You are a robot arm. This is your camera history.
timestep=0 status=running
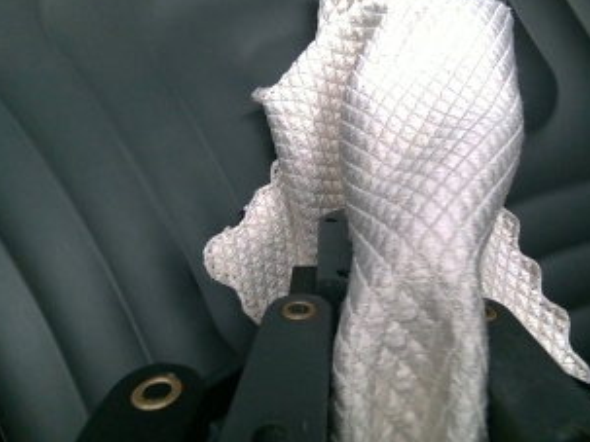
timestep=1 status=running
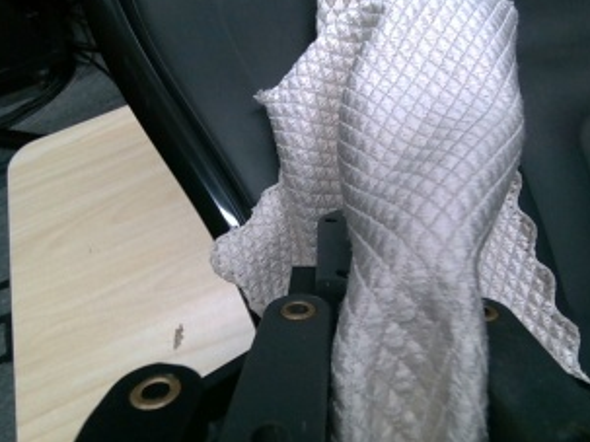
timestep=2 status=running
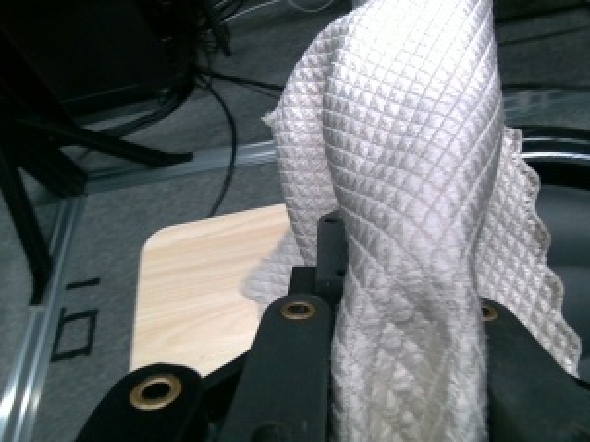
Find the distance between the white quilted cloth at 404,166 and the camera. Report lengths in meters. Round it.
0.08 m
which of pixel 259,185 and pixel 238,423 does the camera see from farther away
pixel 259,185
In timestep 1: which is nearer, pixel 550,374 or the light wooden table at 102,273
pixel 550,374
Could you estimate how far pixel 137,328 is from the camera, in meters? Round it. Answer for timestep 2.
0.37 m
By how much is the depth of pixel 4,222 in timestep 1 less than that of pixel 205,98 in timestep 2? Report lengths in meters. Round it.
0.29 m
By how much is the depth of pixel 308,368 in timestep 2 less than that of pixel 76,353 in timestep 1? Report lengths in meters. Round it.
0.23 m
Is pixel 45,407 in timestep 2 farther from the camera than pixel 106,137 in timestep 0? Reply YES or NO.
YES
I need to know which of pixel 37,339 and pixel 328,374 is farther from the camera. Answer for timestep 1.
pixel 37,339
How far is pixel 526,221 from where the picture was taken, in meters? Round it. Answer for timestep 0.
0.16 m
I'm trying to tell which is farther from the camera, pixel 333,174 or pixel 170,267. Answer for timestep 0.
pixel 170,267
